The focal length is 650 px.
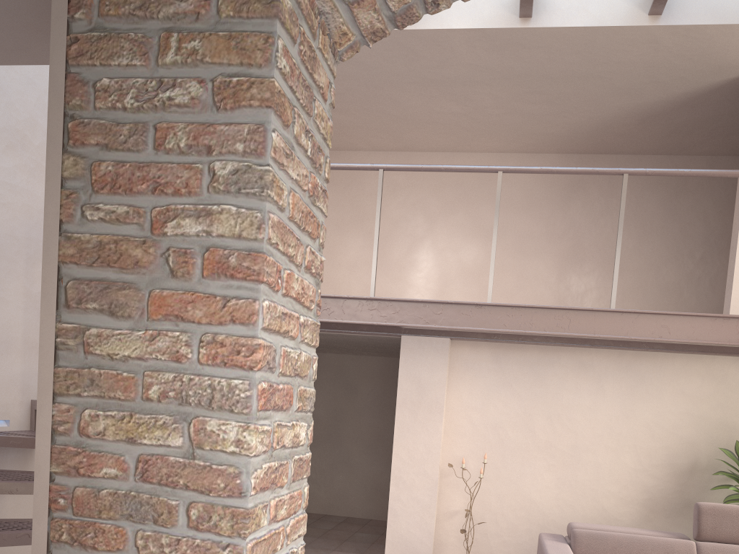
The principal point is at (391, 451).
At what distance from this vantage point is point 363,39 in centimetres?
151

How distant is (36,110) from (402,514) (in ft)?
12.2

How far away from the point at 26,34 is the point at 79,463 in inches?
41.0

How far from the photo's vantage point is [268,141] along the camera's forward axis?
119 centimetres

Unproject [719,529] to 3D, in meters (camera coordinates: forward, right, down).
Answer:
(4.36, 2.19, 0.52)

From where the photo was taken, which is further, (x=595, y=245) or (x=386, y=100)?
(x=595, y=245)

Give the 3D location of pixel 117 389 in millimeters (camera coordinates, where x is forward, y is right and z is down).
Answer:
(1259, -528, -119)

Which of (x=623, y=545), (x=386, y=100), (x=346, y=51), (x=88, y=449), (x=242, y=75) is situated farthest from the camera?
(x=386, y=100)

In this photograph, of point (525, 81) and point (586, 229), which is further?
point (586, 229)

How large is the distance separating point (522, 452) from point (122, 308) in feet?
14.9

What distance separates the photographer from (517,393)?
17.9ft

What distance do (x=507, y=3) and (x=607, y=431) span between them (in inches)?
130

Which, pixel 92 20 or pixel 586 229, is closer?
pixel 92 20

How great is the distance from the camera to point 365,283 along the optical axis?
293 inches

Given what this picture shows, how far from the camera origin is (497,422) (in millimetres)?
5489

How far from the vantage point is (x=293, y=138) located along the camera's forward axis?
1308 millimetres

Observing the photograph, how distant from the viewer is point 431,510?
5437mm

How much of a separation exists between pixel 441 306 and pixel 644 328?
4.73 ft

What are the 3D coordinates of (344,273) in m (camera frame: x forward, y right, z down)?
(7.47, -0.54, -2.03)

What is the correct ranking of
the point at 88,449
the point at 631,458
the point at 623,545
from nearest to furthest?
the point at 88,449 < the point at 623,545 < the point at 631,458

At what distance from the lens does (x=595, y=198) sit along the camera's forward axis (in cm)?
698

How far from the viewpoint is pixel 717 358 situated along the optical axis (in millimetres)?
5177

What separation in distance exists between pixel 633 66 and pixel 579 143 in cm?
155
